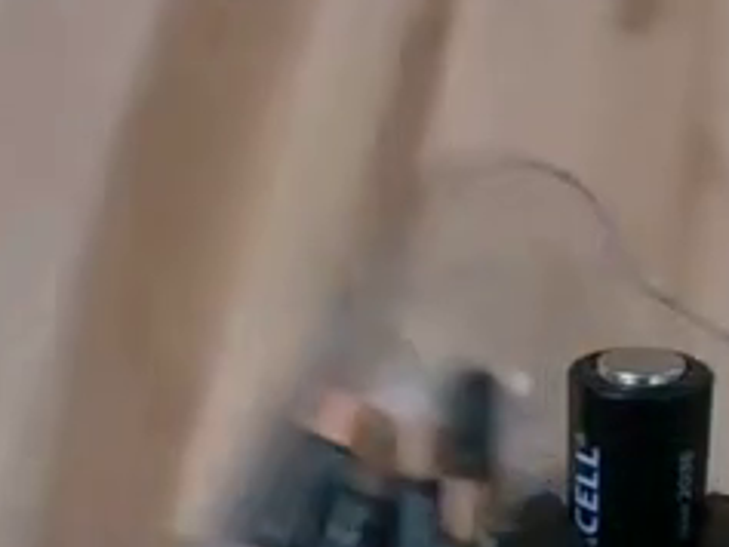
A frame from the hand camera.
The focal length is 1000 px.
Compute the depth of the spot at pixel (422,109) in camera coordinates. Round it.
about 0.32m

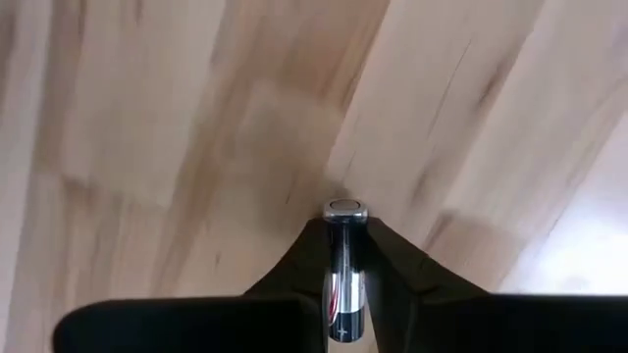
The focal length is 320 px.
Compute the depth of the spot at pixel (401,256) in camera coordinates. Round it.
about 0.08m

